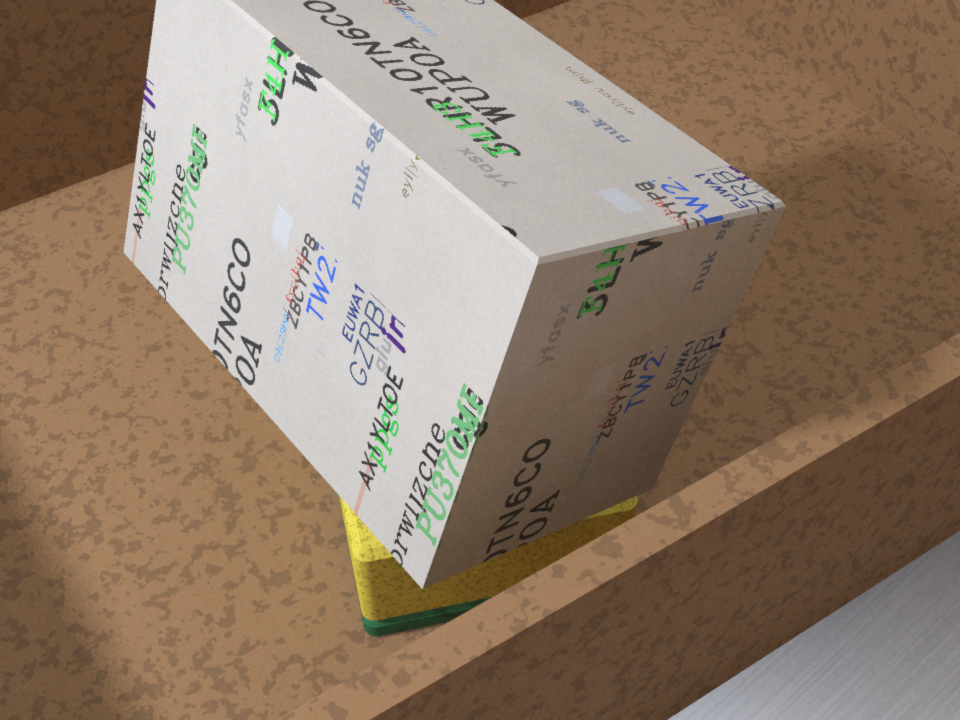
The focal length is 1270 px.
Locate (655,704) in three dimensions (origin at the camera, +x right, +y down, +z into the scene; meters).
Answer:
(0.038, 0.074, 0.274)

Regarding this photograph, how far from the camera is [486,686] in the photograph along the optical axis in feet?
0.72

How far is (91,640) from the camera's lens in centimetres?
29.6

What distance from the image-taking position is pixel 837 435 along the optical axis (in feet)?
0.80

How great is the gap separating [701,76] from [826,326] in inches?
4.97

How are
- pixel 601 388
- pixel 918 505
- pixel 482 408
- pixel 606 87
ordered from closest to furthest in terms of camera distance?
1. pixel 482 408
2. pixel 601 388
3. pixel 606 87
4. pixel 918 505

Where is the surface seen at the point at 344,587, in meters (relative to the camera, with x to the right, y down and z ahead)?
(-0.033, 0.055, 0.306)

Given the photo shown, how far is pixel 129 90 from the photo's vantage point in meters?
0.40

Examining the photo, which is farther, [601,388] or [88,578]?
[88,578]

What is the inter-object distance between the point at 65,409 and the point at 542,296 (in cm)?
18.8

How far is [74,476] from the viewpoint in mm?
330

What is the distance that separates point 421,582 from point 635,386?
0.183 feet

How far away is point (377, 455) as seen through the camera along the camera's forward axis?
24.2 cm

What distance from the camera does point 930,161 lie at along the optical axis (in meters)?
0.41

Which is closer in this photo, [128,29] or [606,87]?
[606,87]

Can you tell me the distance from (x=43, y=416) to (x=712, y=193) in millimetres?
200

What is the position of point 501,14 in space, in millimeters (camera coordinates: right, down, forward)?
(5, -76, 280)

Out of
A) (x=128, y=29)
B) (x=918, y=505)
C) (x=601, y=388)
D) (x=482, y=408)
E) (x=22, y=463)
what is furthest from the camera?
(x=128, y=29)

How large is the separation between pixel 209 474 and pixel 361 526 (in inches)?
2.74

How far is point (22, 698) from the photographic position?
0.940 feet

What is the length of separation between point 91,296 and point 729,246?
0.21 metres

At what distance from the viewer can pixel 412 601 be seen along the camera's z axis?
0.29 meters

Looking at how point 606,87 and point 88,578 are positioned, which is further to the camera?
point 88,578
